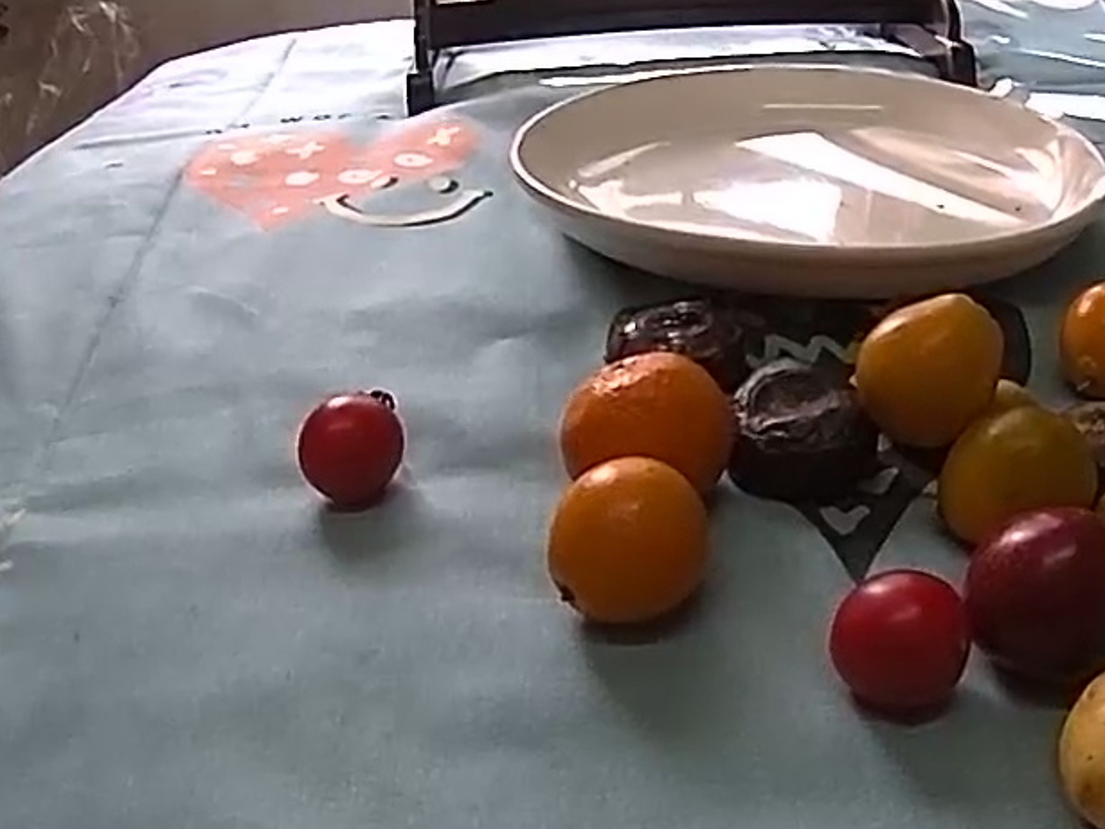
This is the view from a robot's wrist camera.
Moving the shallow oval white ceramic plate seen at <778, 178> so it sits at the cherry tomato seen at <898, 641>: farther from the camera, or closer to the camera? closer
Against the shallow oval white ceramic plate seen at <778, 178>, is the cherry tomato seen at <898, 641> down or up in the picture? down
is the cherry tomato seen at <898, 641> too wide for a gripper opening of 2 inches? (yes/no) no
